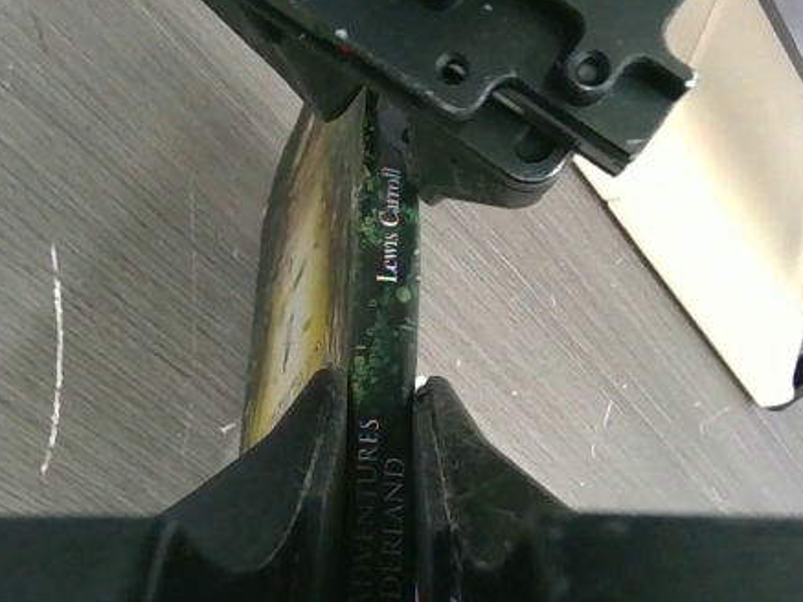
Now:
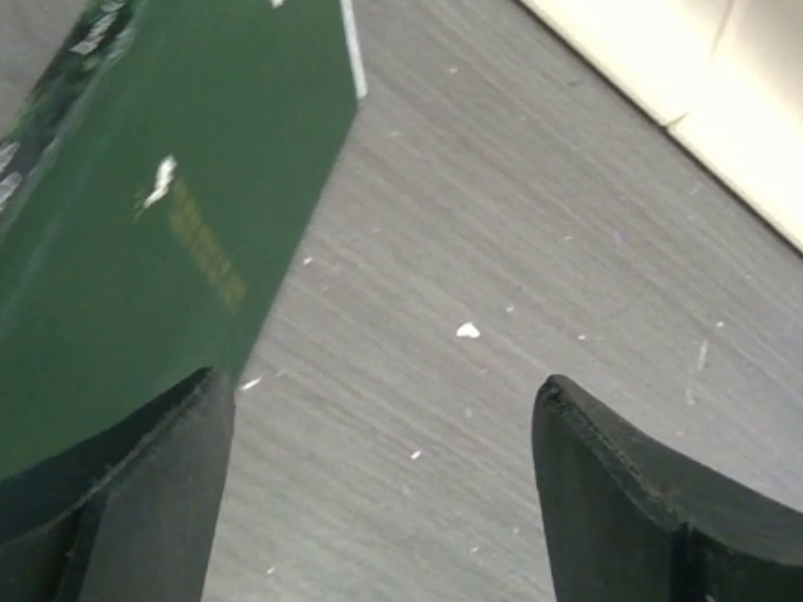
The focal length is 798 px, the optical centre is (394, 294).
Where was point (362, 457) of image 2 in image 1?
hidden
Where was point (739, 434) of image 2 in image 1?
[627, 484]
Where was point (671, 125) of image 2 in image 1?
[610, 201]
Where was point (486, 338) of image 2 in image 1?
hidden
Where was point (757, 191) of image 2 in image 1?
[671, 269]
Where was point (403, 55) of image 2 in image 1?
hidden
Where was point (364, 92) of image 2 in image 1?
hidden
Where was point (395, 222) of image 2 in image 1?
hidden
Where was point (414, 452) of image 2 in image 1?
hidden
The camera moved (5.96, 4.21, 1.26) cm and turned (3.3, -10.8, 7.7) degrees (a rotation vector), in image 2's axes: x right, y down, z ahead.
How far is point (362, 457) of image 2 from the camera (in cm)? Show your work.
Same point in image 1: hidden, so can't triangulate
Depth: about 33.0 cm
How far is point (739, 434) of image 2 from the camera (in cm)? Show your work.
Same point in image 1: (627, 484)
Lens distortion: small
Corrected for the turn = (627, 484) rotated by (-3.3, 10.8, -7.7) degrees = (837, 504)
Disparity in x = 837 - 739 = 98 px
Pixels from centre = 837 - 394 = 443 px
Depth = (focal length * move right - pixels from centre * move ahead) / disparity = (798 * 5.96 - 443 * 1.26) / 98 = (4756.08 - 558.18) / 98 = 4197.9 / 98 = 42.8 cm
